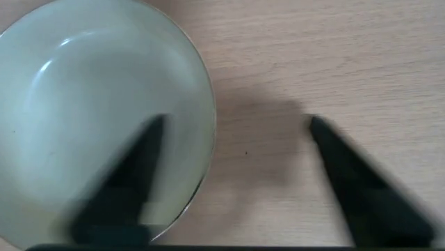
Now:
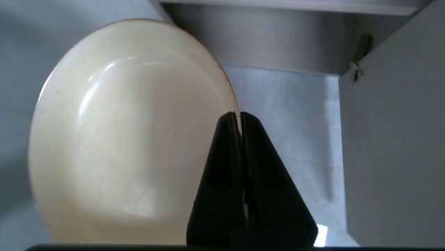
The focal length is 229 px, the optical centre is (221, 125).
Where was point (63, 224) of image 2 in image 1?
out of view
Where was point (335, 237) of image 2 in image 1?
out of view
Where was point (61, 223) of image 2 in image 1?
out of view
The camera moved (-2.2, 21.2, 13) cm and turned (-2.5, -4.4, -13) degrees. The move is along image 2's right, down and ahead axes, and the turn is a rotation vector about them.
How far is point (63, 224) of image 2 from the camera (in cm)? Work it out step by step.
Match in image 1: out of view, so can't triangulate
Depth: about 26.3 cm
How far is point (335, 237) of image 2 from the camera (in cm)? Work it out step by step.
Match in image 1: out of view, so can't triangulate
Depth: about 67.4 cm
